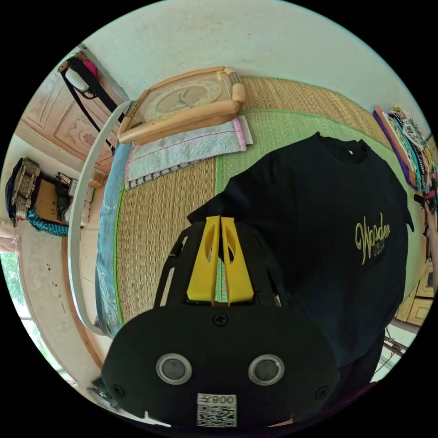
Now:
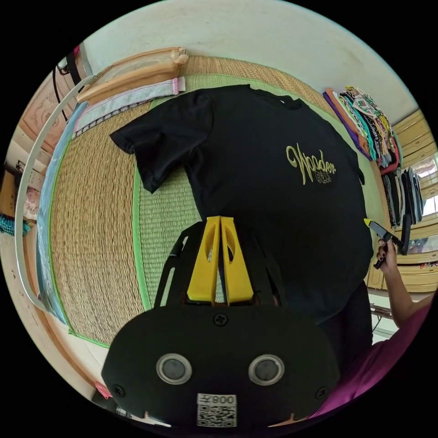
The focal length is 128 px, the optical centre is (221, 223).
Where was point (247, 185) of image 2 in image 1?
[316, 279]
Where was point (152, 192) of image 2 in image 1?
hidden
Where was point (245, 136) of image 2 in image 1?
[322, 221]
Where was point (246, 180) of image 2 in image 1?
[316, 274]
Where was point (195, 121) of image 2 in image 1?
[274, 203]
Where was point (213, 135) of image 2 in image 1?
[294, 224]
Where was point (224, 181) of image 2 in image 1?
[299, 277]
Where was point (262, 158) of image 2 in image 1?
[333, 246]
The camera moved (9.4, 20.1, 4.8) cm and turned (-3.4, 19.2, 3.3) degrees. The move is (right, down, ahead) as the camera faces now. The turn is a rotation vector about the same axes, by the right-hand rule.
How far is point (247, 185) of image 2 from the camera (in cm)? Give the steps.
In image 1: (316, 279)
Lens distortion: too large to triangulate
Depth ≈ 28.5 cm
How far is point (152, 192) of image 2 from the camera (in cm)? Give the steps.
In image 1: hidden, so can't triangulate
Depth ≈ 24.8 cm
